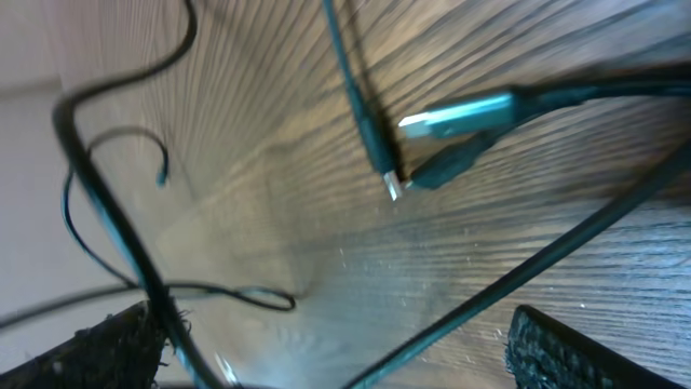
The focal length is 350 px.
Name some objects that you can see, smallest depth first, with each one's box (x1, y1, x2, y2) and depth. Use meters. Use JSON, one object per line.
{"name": "black cable", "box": [346, 140, 691, 388], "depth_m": 0.086}
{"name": "black cable", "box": [322, 0, 402, 201], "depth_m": 0.151}
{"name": "black cable", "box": [62, 126, 170, 286], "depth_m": 0.458}

